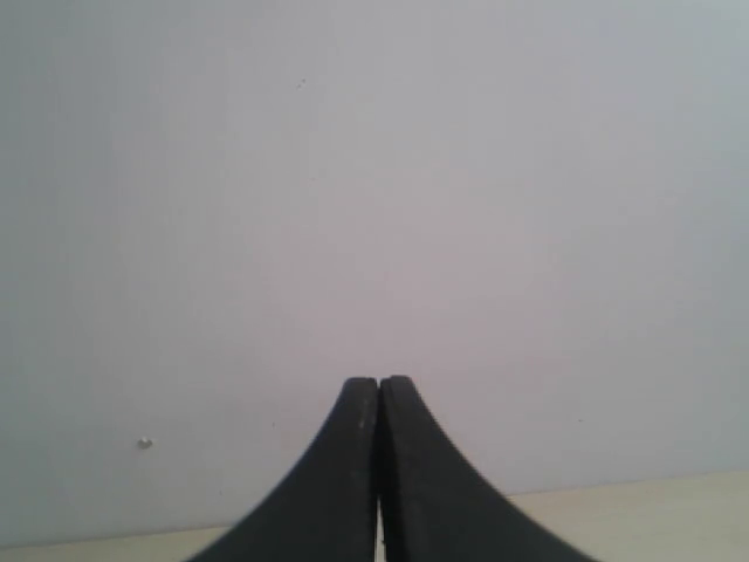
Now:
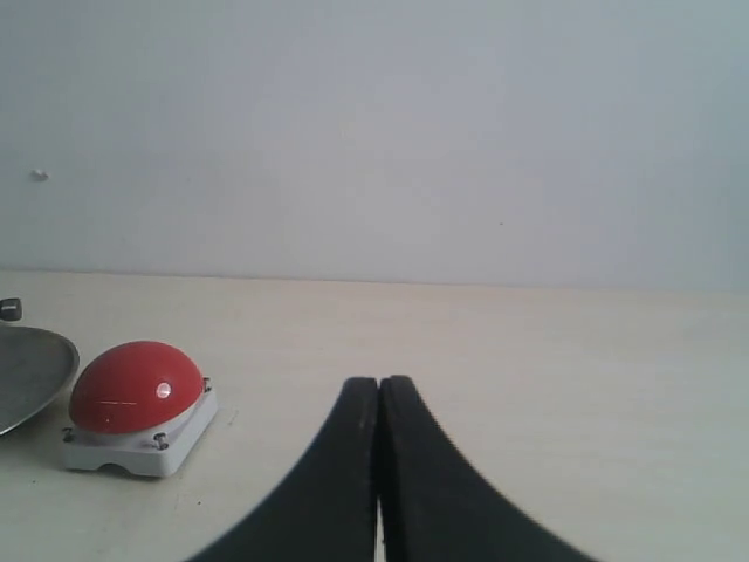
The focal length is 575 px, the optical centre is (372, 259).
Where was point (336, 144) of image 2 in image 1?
[411, 374]
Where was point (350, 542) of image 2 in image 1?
on the gripper
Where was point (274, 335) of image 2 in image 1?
out of view
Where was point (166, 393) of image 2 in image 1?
out of view
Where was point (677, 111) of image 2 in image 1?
[731, 292]
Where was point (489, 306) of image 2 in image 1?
[598, 517]
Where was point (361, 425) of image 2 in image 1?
on the gripper
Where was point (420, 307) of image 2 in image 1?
hidden
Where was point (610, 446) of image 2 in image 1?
out of view
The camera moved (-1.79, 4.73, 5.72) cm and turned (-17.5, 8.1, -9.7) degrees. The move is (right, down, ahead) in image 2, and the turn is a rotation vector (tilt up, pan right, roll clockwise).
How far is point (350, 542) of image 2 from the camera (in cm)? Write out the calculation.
In image 1: it moves with the camera, so can't triangulate
Estimated depth: about 6.4 cm
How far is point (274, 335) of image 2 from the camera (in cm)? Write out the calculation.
In image 1: out of view, so can't triangulate
Estimated depth: about 58.1 cm
